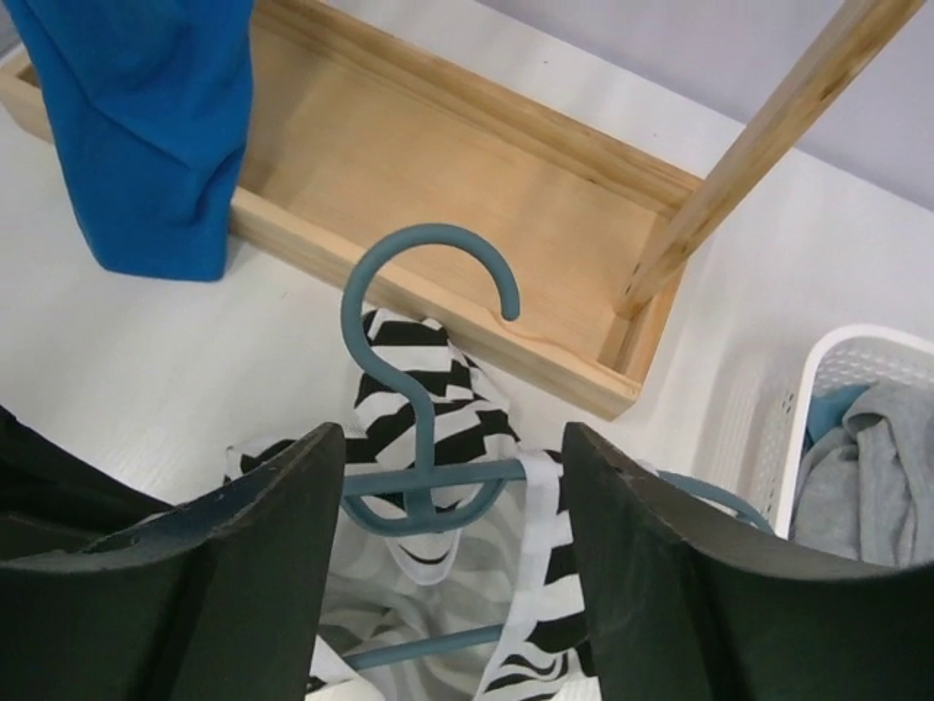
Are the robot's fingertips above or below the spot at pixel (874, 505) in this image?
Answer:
The robot's fingertips appear above the spot at pixel (874, 505) in the image.
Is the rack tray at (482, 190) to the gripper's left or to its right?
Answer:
Right, I think.
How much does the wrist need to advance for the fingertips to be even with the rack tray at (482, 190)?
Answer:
382 mm more.
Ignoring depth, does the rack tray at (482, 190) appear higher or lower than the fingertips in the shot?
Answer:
In the shot, the rack tray at (482, 190) appears higher than the fingertips.
